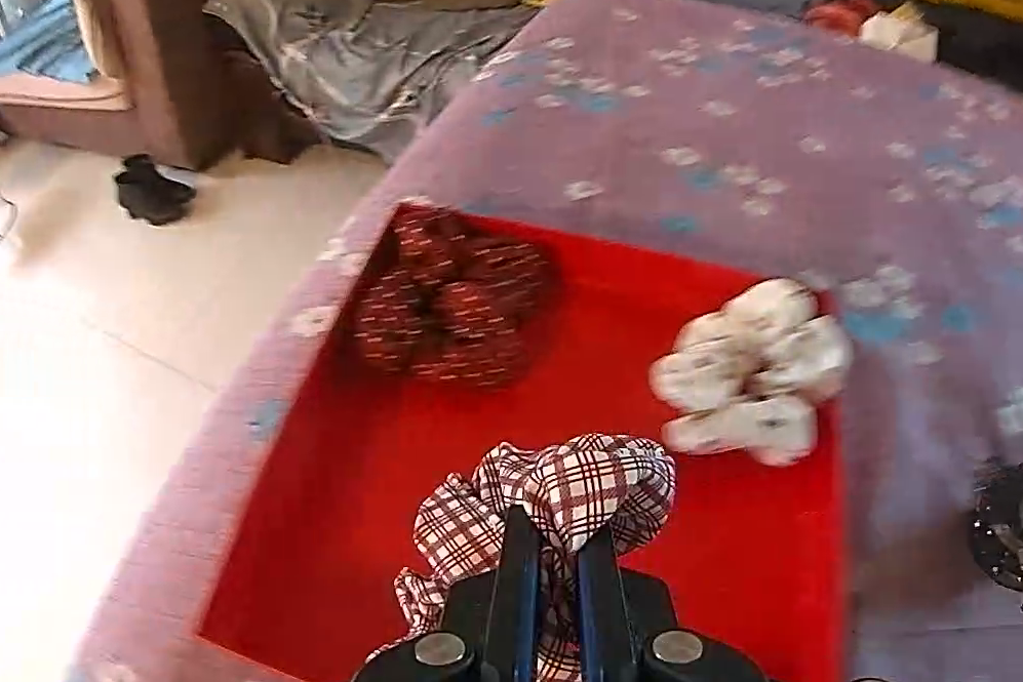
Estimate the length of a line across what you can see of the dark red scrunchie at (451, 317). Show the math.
True size ≈ 7.1 cm
Edge pixels: (378, 279), (521, 323)
Size in pixels = √((521 − 378)² + (323 − 279)²) = 150 px
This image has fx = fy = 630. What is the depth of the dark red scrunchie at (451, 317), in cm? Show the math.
Depth = focal length × true size ÷ size in pixels = 630 × 7.1 ÷ 150 = 29.8 cm
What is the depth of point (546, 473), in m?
0.122
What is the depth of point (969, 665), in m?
0.221
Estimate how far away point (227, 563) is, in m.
0.203
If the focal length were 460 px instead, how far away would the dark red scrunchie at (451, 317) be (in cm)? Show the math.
Depth = focal length × true size ÷ size in pixels = 460 × 7.1 ÷ 150 = 21.8 cm
